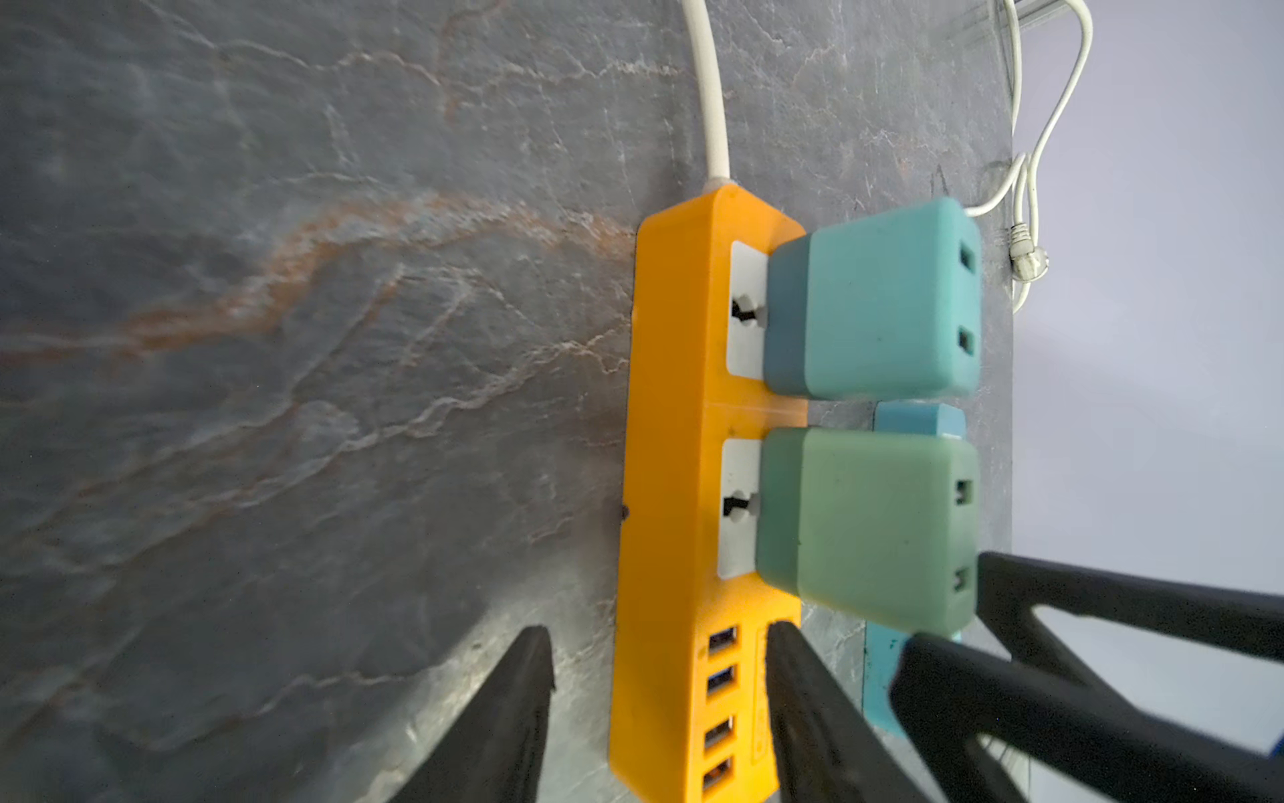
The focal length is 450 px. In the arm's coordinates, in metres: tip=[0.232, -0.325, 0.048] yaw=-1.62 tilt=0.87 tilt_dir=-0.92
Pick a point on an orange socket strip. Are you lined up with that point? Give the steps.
Orange socket strip: pixel (689, 695)
Going straight down, the gripper lands at: (647, 655)
Offset right in the picture ≈ 0.019 m
Offset up in the picture ≈ -0.016 m
Picture right, in the arm's axes = (cos(yaw), sin(yaw)) = (cos(-1.62), sin(-1.62)) = (-0.049, -0.999)
Picture up, in the arm's axes = (-sin(yaw), cos(yaw)) = (0.999, -0.049)
Move = offset right · picture right + offset up · picture up = 0.019 · (-0.049, -0.999) + (-0.016) · (0.999, -0.049) = (-0.017, -0.018) m
Target = tip + move = (0.232, -0.325) + (-0.017, -0.018) = (0.215, -0.343) m
Length of the move = √((-0.017)² + (-0.018)²) = 0.025 m
Lined up (within 0.02 m)? 0.025 ≥ 0.02, so no
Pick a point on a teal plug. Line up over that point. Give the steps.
Teal plug: pixel (871, 286)
Going straight down, the gripper lands at: (647, 655)
Offset right in the picture ≈ 0.044 m
Offset up in the picture ≈ 0.075 m
Picture right, in the arm's axes = (cos(yaw), sin(yaw)) = (cos(-1.62), sin(-1.62)) = (-0.049, -0.999)
Picture up, in the arm's axes = (-sin(yaw), cos(yaw)) = (0.999, -0.049)
Move = offset right · picture right + offset up · picture up = 0.044 · (-0.049, -0.999) + 0.075 · (0.999, -0.049) = (0.073, -0.048) m
Target = tip + move = (0.232, -0.325) + (0.073, -0.048) = (0.305, -0.373) m
Length of the move = √(0.073² + (-0.048)²) = 0.087 m
Lined up to begin with (within 0.02 m)? 0.087 ≥ 0.02, so no
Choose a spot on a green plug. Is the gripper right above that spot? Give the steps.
Green plug: pixel (867, 525)
Going straight down, the gripper lands at: (647, 655)
Offset right in the picture ≈ 0.042 m
Offset up in the picture ≈ 0.024 m
Picture right, in the arm's axes = (cos(yaw), sin(yaw)) = (cos(-1.62), sin(-1.62)) = (-0.049, -0.999)
Picture up, in the arm's axes = (-sin(yaw), cos(yaw)) = (0.999, -0.049)
Move = offset right · picture right + offset up · picture up = 0.042 · (-0.049, -0.999) + 0.024 · (0.999, -0.049) = (0.022, -0.043) m
Target = tip + move = (0.232, -0.325) + (0.022, -0.043) = (0.254, -0.368) m
Length of the move = √(0.022² + (-0.043)²) = 0.048 m
Lined up (within 0.02 m)? 0.048 ≥ 0.02, so no
